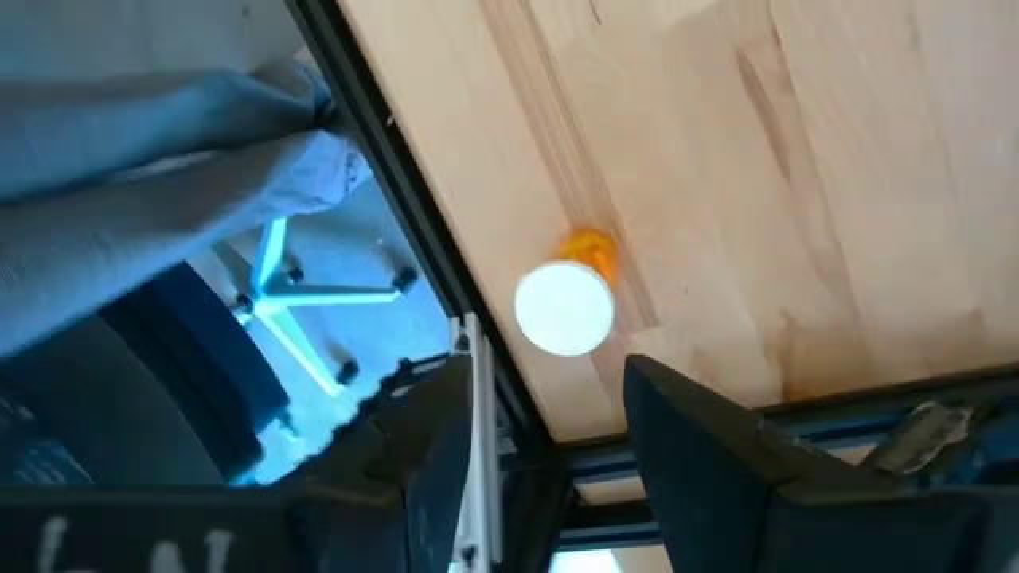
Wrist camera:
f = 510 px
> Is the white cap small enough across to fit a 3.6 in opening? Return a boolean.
true
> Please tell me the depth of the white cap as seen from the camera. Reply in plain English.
The camera is 8.8 in from the white cap.
